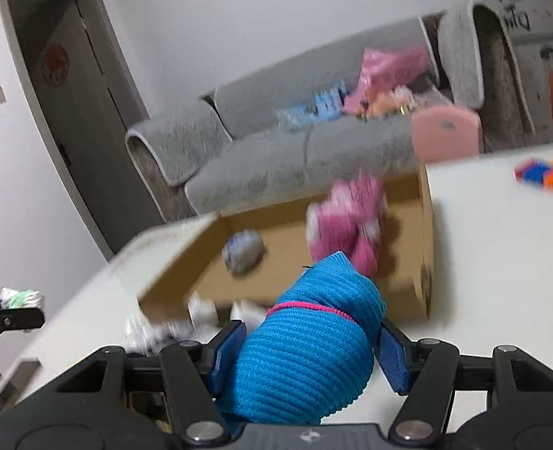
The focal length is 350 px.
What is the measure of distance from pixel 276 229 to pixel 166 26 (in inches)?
74.39

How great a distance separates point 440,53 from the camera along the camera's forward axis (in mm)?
1210

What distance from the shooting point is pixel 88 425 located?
0.169 feet

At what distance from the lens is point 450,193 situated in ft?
1.385

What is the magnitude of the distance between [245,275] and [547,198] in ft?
1.248

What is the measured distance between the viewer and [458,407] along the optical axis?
179 mm

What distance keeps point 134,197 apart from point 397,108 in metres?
1.883

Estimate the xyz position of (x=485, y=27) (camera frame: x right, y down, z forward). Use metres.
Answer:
(0.594, -0.597, 0.793)

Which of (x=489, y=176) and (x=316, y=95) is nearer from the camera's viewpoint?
(x=489, y=176)

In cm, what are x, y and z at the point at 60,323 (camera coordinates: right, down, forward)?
(-42.1, 18.1, 57.4)

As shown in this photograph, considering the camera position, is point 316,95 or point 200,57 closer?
point 316,95

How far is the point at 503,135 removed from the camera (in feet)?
3.102

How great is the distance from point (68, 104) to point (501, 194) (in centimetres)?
263.9

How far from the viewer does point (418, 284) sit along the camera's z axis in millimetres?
242

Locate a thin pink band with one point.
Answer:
(306, 306)

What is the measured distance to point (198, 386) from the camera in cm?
7.5

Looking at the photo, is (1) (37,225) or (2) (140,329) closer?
(2) (140,329)

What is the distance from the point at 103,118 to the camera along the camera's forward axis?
2.135 m
